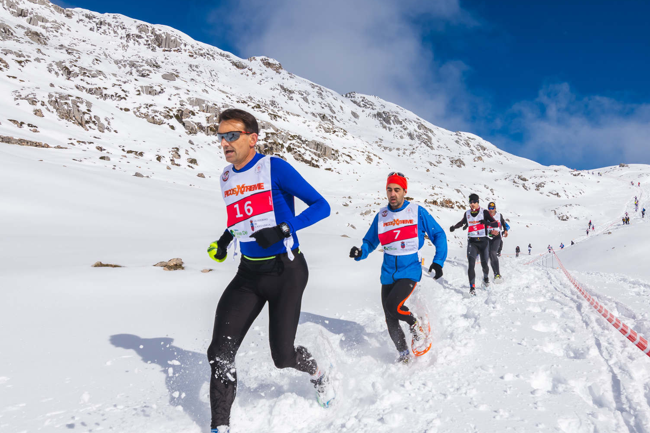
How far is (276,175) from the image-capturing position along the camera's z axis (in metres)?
3.17

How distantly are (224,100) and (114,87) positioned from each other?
15.1 m

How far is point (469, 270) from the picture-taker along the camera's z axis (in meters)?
8.23

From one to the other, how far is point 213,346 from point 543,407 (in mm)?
2724

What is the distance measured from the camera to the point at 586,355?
3841 mm

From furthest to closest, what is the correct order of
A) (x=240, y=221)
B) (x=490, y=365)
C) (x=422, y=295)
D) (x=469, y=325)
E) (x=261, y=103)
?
(x=261, y=103) > (x=422, y=295) > (x=469, y=325) > (x=490, y=365) > (x=240, y=221)

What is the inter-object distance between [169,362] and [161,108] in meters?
55.3

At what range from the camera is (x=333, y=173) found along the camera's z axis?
2029 inches

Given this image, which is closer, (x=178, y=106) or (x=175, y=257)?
(x=175, y=257)

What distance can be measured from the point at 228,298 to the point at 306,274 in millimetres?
661

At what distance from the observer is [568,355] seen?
3922 mm

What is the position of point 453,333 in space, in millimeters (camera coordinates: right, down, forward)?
(1933, 1748, 5256)

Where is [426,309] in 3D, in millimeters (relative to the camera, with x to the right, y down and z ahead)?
(1578, 1423, 5452)

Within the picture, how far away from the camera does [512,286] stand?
864 centimetres

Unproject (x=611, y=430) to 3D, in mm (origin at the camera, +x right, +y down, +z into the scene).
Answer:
(2105, 1570, 2441)

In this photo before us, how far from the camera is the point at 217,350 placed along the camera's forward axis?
2.89 meters

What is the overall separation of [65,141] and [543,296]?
4076 cm

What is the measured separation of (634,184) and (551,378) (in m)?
94.7

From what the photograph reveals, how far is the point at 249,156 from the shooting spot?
3286mm

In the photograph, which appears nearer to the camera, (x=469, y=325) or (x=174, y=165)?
(x=469, y=325)

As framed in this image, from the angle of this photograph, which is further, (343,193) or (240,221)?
(343,193)

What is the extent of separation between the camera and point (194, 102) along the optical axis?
56706 mm

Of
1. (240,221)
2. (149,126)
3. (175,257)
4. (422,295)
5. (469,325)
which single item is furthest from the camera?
(149,126)
